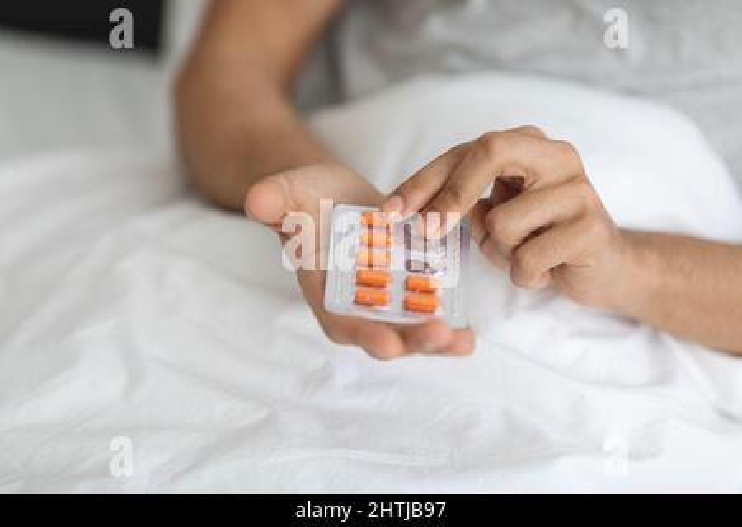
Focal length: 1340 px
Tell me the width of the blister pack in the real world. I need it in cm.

7.5 cm.

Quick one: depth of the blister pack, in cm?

72.1 cm.

